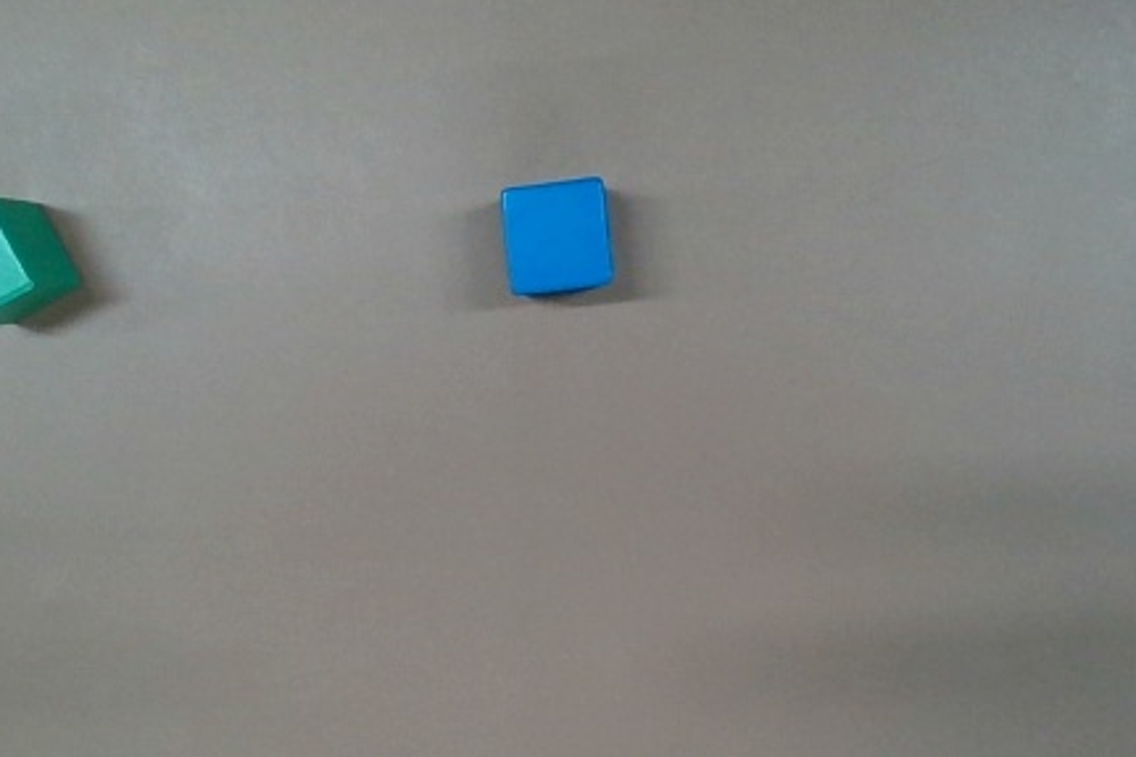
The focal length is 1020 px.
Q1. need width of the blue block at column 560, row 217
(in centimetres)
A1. 4.8cm.

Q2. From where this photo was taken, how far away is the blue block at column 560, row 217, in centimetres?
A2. 47.9cm.

